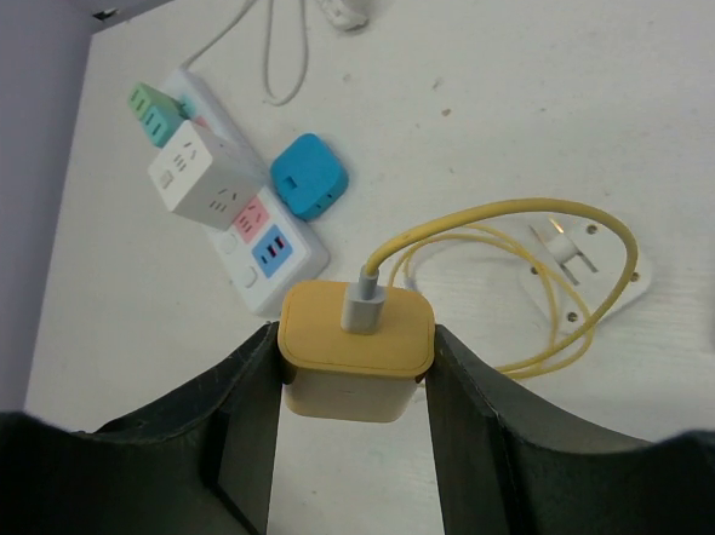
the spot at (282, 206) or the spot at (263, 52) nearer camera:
spot at (282, 206)
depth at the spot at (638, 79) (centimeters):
30
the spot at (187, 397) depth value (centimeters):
9
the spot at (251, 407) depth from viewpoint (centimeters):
10
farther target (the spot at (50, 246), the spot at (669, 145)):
spot at (50, 246)
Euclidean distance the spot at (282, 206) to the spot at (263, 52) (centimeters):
19
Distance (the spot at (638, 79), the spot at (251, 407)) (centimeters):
32
